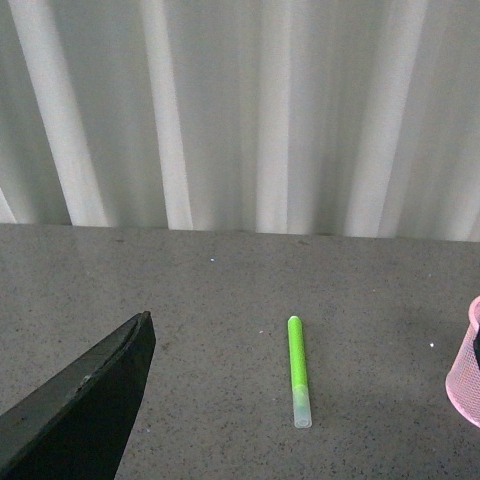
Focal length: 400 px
Measured from the fingertips, the green pen is 32.1 centimetres away.
